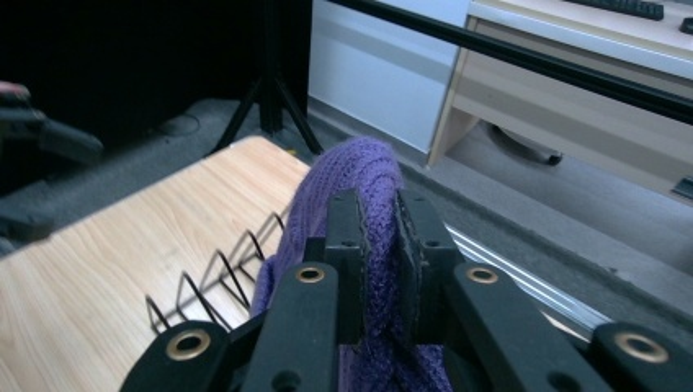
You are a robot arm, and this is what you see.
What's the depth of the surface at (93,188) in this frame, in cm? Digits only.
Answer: 139.4
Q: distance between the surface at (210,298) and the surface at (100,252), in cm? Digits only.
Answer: 18.3
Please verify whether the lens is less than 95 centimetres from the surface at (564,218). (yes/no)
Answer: no
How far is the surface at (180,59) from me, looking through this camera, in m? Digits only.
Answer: 1.522
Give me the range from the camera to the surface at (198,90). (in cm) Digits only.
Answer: 167.9
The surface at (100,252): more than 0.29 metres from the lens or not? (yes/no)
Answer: yes
